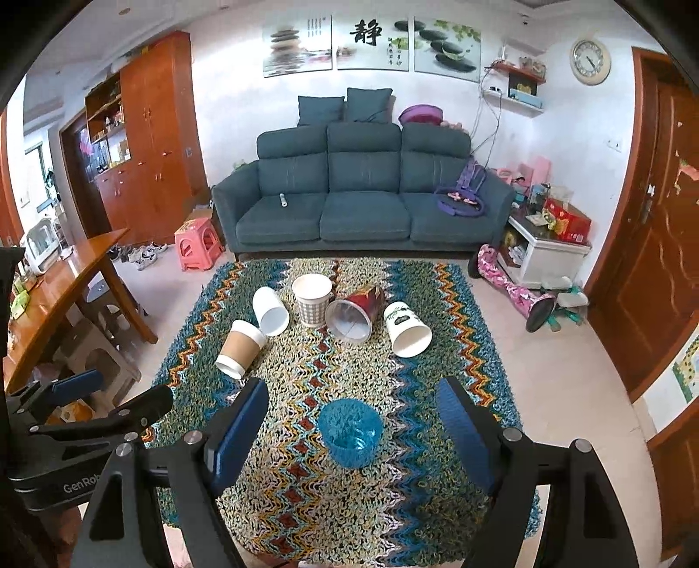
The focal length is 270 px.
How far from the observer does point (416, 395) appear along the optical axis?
0.401 meters

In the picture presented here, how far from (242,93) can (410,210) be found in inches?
70.57

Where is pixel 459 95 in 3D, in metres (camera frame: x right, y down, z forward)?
(0.881, -1.767, 1.592)

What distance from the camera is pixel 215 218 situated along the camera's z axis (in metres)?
1.897

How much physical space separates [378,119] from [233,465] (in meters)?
2.245

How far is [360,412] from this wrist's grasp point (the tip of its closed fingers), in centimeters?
18.7

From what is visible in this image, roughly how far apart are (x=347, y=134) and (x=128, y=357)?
2161 millimetres

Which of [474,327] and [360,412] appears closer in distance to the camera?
[360,412]

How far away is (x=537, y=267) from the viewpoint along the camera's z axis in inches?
57.68

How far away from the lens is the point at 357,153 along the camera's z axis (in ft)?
6.057

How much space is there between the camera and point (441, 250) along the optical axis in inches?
65.47

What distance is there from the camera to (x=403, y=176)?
1.903 meters

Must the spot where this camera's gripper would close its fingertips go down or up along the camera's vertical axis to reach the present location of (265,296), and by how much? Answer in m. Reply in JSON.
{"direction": "up", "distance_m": 0.059}

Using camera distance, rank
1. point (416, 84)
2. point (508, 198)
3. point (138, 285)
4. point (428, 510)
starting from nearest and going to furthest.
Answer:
point (428, 510) → point (508, 198) → point (416, 84) → point (138, 285)

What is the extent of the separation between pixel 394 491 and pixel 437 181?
82.13 inches

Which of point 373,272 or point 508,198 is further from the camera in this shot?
point 508,198

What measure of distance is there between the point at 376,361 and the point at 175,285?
1.929 metres

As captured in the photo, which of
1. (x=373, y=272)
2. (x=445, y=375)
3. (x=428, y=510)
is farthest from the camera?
(x=373, y=272)

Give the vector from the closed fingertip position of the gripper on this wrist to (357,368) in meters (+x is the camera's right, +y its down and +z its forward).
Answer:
(0.005, 0.064, 0.314)

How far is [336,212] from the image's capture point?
1689 millimetres

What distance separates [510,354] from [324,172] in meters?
1.812

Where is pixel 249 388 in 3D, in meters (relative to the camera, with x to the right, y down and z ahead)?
(-0.045, 0.034, 0.106)

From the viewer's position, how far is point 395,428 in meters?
0.363

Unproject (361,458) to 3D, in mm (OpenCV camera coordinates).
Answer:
(9, 174, 280)

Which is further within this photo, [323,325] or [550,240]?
[550,240]

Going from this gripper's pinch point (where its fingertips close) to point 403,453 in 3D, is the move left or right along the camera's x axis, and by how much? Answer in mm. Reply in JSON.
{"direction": "right", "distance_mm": 68}

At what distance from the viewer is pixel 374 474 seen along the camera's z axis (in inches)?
12.20
